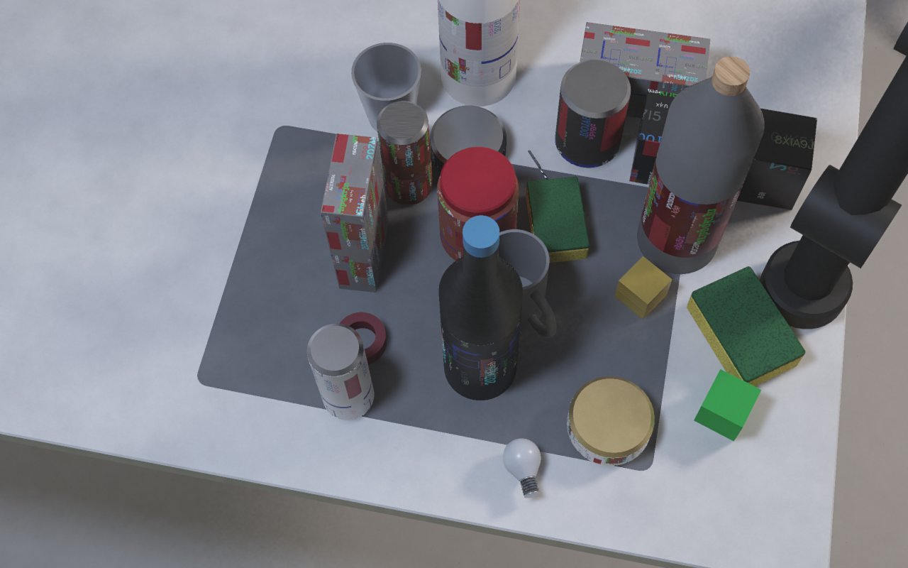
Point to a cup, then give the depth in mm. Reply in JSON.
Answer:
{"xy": [385, 77], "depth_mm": 1356}

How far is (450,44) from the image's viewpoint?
1294 mm

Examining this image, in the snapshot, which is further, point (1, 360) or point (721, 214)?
point (1, 360)

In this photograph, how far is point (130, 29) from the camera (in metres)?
1.437

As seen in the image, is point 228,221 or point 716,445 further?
point 228,221

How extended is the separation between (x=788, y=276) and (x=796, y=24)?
36.3 cm

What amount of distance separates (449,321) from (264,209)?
0.347m

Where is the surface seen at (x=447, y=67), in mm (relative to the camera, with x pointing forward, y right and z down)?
(1341, -8, -243)

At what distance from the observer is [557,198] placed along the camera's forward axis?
1.290 m

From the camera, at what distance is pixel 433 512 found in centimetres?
118.0

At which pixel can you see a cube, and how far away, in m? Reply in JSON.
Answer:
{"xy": [727, 405], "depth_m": 1.175}

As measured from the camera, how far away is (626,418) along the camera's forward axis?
1.181 metres

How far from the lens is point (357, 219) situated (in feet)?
3.714

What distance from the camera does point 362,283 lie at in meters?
1.264

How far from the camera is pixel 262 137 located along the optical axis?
1369mm

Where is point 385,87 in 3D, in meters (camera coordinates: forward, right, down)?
(1.370, -0.078, -0.225)

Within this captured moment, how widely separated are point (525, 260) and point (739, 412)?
26.5 cm

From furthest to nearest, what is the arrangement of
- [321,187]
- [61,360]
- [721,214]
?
[321,187] > [61,360] > [721,214]

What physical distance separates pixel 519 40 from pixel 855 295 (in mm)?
1087
